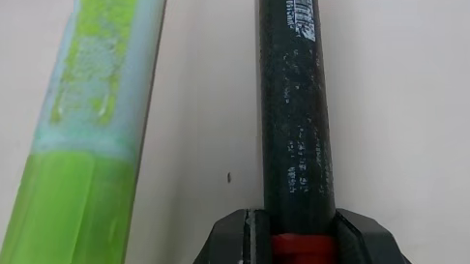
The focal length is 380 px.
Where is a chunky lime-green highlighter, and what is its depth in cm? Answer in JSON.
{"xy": [96, 135], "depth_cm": 9.4}
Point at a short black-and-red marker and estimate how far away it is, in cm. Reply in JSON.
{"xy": [295, 135], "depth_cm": 9.0}
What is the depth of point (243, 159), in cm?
11.1
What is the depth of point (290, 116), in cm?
9.1
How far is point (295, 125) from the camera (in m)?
0.091
